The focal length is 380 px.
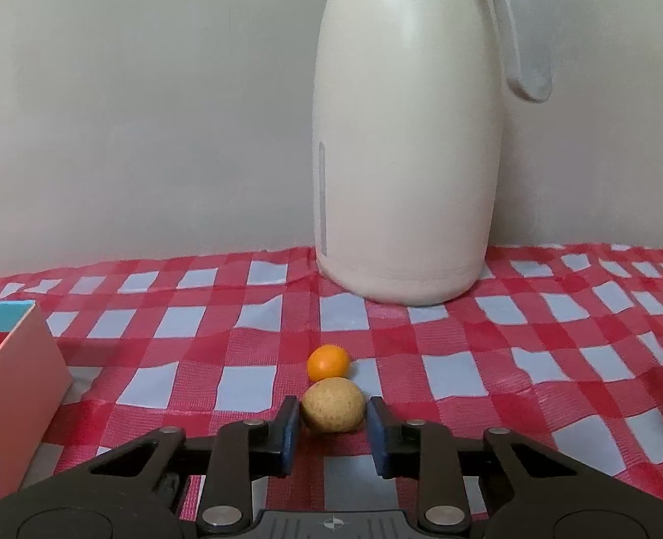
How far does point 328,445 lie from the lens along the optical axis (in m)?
0.155

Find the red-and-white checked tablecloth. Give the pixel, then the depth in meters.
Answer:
(538, 370), 0.189 meters

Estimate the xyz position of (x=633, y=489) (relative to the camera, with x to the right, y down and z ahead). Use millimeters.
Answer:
(64, 43, 51)

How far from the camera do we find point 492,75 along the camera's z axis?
189 mm

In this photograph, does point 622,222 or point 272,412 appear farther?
point 622,222

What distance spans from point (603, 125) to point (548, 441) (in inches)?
14.28

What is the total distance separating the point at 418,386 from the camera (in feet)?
0.610

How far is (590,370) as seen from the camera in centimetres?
18.8

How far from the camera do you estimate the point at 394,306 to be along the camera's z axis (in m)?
0.248

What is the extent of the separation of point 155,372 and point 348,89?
195 mm

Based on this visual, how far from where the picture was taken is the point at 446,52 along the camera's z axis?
17.6 cm

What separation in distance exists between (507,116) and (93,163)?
16.47 inches

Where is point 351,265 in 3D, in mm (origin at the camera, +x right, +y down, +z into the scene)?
(13, -3, 249)

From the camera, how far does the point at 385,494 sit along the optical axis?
0.133m

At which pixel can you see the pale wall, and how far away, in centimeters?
[131, 115], 31.5 centimeters

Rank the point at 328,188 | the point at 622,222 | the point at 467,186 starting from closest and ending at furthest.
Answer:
the point at 467,186 < the point at 328,188 < the point at 622,222

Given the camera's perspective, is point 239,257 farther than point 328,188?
Yes

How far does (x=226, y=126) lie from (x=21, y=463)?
311mm

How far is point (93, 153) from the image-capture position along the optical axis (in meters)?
0.327
